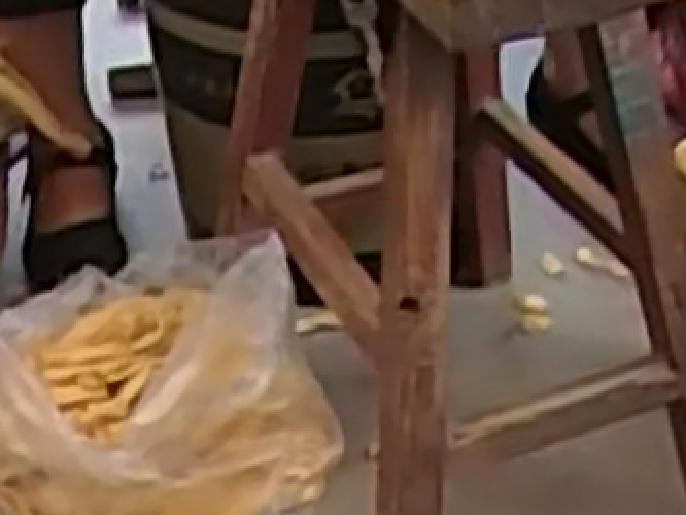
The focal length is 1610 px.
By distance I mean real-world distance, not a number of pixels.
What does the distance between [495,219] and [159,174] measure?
351 millimetres

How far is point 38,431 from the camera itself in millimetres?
1072

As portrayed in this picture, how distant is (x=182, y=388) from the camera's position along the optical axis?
1073 mm

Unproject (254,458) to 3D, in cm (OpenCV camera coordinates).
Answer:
(-6.0, 13.5, 108.7)

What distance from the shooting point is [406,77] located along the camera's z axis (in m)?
0.893

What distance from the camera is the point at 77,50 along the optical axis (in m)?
1.422

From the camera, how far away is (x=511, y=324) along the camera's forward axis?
130.6 centimetres

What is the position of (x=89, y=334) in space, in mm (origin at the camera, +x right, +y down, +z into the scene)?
(-181, 55, 1159)

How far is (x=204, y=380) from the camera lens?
3.555ft

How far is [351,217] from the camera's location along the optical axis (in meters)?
1.240

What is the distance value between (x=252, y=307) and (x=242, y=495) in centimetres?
14.1

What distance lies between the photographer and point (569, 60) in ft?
4.810

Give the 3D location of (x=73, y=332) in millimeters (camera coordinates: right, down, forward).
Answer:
(-192, 54, 1159)

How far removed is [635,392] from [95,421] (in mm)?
364

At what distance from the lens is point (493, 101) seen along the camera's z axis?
1184 millimetres

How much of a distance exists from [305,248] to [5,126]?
32.7 cm

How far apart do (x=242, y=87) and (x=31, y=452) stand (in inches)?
11.71

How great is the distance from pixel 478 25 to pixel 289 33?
0.315 metres
